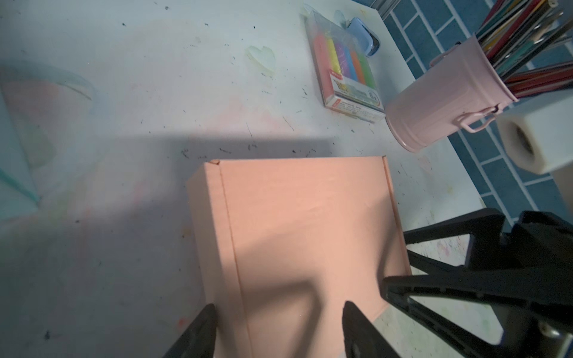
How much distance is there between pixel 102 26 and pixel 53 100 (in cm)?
7.2

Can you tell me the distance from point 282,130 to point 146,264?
0.513 ft

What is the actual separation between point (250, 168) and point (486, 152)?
1.910 ft

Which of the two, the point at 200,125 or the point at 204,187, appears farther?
the point at 200,125

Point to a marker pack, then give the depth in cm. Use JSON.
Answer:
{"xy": [347, 68], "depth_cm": 27.5}

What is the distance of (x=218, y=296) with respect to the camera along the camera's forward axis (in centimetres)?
8.7

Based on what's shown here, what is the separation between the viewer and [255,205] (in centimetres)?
9.5

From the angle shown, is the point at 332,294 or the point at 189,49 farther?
the point at 189,49

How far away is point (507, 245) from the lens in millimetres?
147

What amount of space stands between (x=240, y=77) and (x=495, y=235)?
248 mm

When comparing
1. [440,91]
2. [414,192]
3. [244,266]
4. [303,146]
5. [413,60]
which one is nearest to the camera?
[244,266]

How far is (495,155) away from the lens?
1.403 ft

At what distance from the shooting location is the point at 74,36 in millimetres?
143

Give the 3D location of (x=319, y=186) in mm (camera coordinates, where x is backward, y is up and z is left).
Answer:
(-121, 5, -24)

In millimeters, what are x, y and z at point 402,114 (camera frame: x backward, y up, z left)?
(-300, 113, -185)

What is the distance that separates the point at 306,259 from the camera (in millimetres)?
106

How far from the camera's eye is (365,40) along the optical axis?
32.1cm

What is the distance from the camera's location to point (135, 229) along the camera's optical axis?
12.4cm
